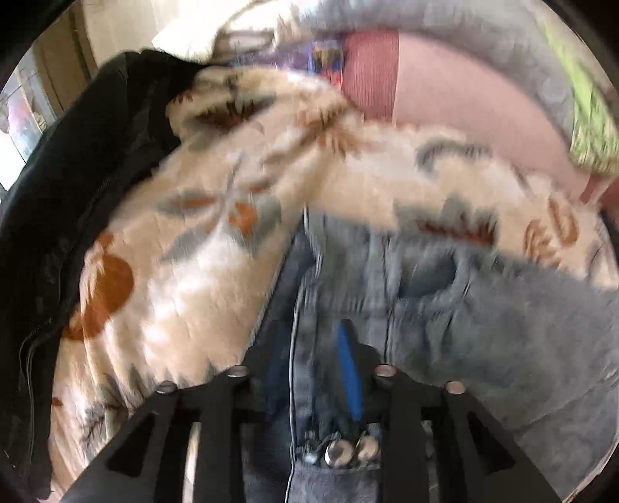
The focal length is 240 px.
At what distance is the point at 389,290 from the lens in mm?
151

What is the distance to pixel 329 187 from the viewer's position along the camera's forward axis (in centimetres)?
22.3

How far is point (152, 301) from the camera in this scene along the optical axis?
0.15 metres

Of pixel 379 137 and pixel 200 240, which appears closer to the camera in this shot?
pixel 200 240

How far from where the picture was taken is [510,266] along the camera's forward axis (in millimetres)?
177

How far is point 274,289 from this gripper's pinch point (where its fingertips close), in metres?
0.04

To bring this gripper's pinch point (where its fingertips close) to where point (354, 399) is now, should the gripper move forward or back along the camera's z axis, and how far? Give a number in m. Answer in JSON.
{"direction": "back", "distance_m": 0.061}

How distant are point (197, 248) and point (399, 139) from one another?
0.30 metres

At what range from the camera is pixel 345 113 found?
318 mm

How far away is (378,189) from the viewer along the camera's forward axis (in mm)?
230

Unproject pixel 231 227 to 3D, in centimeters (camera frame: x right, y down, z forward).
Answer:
(-5.5, -2.7, 16.2)

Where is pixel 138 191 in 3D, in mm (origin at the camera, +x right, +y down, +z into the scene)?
(-192, -85, 210)

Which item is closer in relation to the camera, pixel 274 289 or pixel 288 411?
pixel 288 411

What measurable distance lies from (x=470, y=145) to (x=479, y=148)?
0.061ft

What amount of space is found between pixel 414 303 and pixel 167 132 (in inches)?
14.32

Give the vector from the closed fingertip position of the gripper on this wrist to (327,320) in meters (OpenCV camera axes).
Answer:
(0.012, -0.003, 0.007)

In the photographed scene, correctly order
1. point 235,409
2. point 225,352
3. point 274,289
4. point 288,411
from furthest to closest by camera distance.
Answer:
1. point 274,289
2. point 225,352
3. point 288,411
4. point 235,409

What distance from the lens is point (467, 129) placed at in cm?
31.2

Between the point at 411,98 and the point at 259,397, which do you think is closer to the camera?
the point at 259,397

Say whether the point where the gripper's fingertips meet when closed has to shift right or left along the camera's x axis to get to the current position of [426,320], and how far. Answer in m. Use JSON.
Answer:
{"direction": "right", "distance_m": 0.076}

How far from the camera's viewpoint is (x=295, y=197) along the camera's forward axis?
197mm

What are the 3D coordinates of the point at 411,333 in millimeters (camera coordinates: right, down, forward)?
(63, 42, 132)

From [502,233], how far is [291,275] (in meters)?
0.25

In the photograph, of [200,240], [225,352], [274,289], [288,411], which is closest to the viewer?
[288,411]

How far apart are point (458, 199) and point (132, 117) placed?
43.0cm

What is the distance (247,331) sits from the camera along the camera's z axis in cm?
14.0

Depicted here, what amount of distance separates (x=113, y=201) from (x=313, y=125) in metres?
0.26
